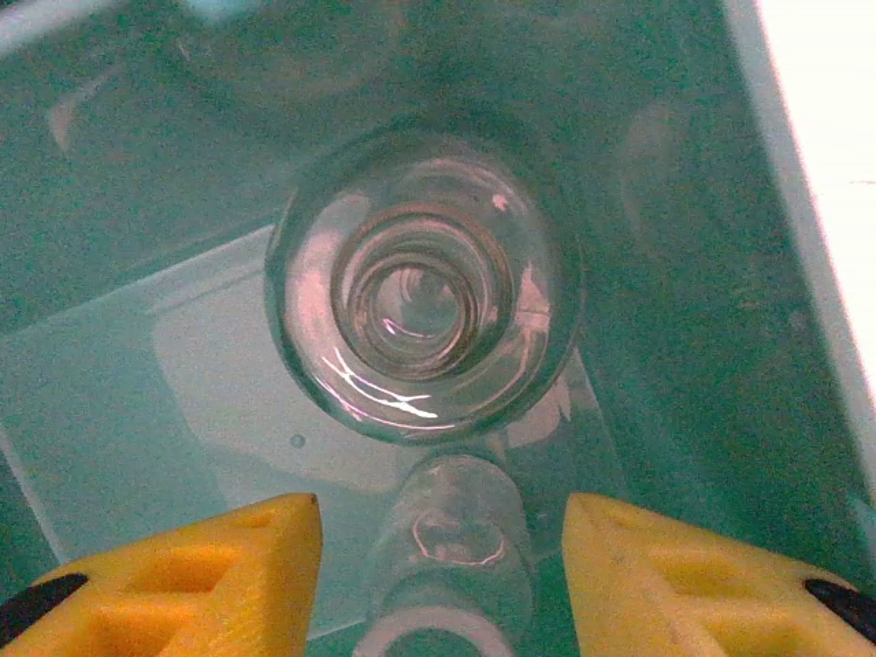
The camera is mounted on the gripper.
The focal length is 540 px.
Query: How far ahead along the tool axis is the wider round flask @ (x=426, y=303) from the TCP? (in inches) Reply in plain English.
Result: Estimated 1.5 inches.
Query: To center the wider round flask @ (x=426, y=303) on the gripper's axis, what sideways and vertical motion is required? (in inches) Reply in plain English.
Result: Roughly 0.1 inches to the left and 1.0 inches up.
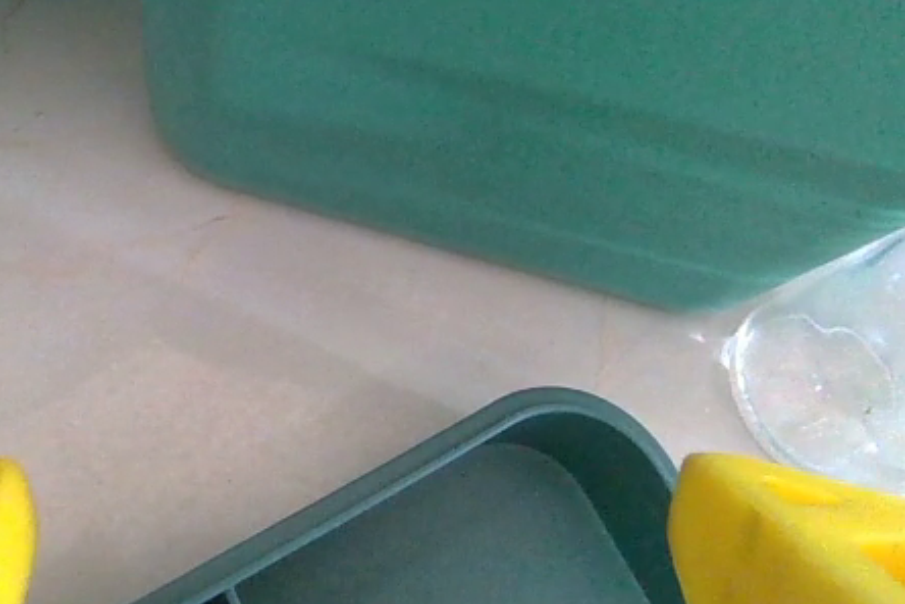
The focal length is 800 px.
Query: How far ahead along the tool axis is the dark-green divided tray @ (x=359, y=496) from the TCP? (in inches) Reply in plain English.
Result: Estimated 1.1 inches.
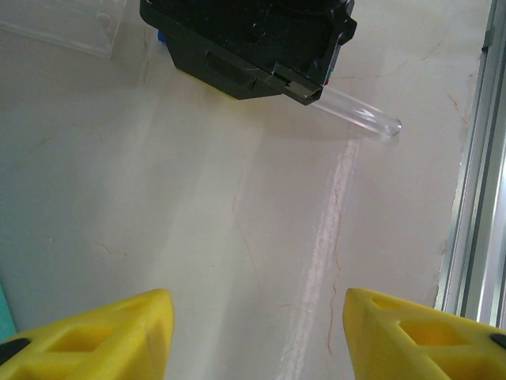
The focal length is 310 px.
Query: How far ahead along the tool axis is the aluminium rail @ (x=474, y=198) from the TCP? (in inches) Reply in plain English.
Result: Estimated 4.9 inches.
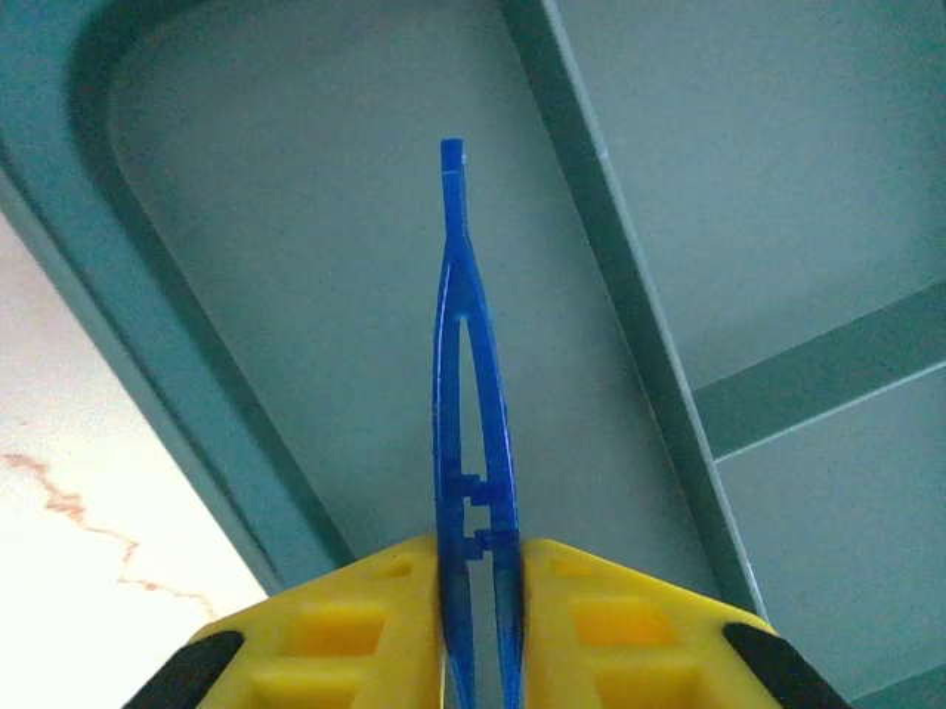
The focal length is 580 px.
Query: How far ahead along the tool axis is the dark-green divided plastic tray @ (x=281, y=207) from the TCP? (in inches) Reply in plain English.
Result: Estimated 1.4 inches.
